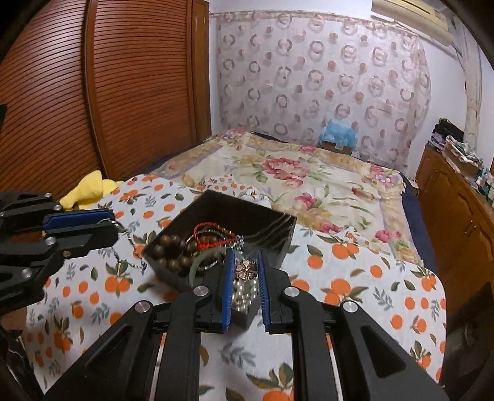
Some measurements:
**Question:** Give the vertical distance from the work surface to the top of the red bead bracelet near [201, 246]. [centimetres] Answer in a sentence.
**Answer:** Measured up from the work surface, the highest point of the red bead bracelet near [201, 246] is at 2.9 centimeters.

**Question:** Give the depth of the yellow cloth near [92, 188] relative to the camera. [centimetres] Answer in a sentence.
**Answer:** Looking through the camera, the yellow cloth near [92, 188] is about 50.6 centimeters away.

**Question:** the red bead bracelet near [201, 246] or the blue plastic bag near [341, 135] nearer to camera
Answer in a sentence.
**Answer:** Of the red bead bracelet near [201, 246] and the blue plastic bag near [341, 135], the lower depth value goes to the red bead bracelet.

